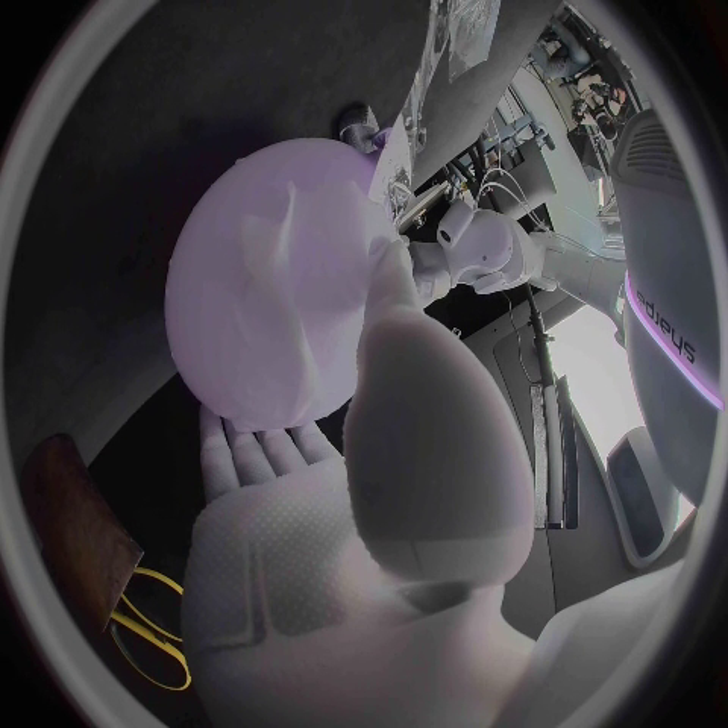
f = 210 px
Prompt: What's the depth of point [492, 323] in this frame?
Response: 2.36m.

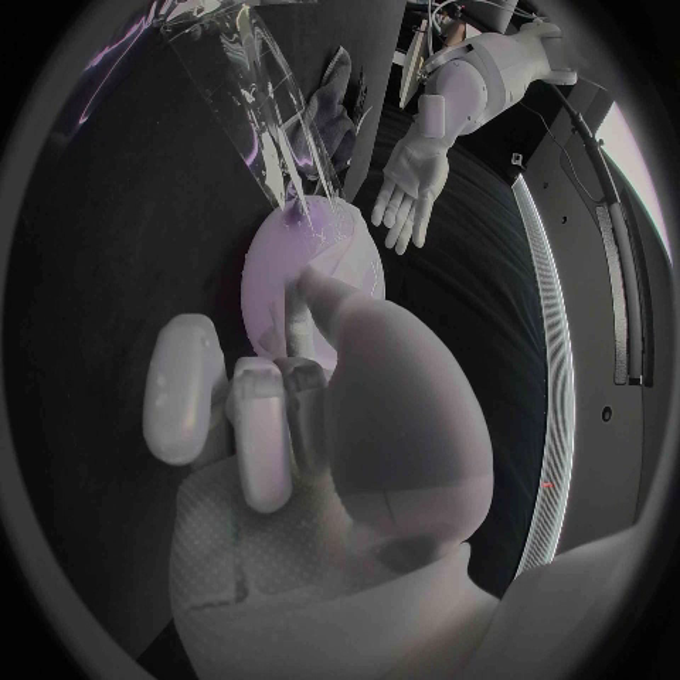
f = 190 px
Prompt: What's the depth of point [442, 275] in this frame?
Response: 0.93m.

